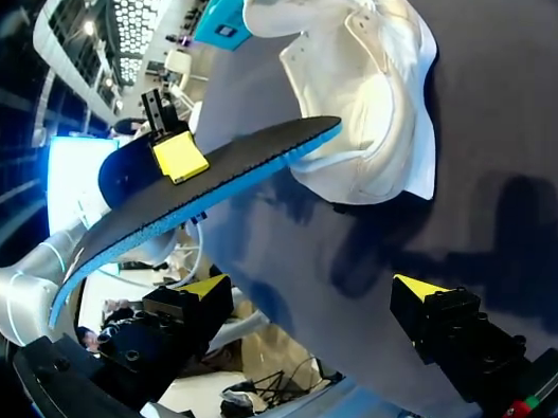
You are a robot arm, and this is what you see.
Looking at the spot at x=236, y=157 and the spot at x=455, y=110, the one further back is the spot at x=455, y=110.
Looking at the spot at x=344, y=272 and the spot at x=359, y=107, the one further back is the spot at x=344, y=272.
Looking at the spot at x=228, y=135 and the spot at x=334, y=322, the one further back is the spot at x=228, y=135.
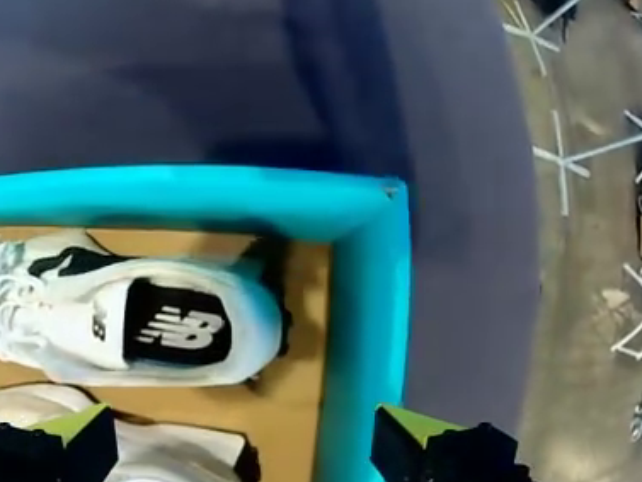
Looking at the spot at x=36, y=186 and the spot at x=84, y=50, the one further back is the spot at x=84, y=50.
Looking at the spot at x=251, y=31 and the spot at x=521, y=128, the one further back is the spot at x=521, y=128.
Looking at the spot at x=544, y=154 and the spot at x=55, y=0, the one further back is the spot at x=544, y=154.
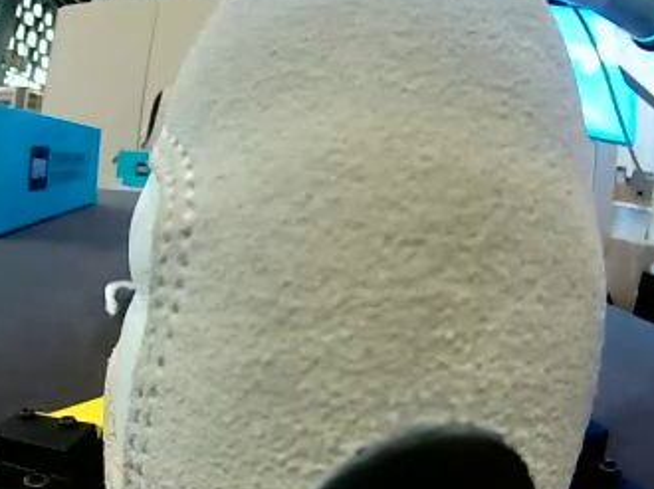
Looking at the spot at x=14, y=391 and the spot at x=193, y=30, the one further back is the spot at x=193, y=30.
Looking at the spot at x=90, y=256 and the spot at x=591, y=0, the one further back is the spot at x=591, y=0.
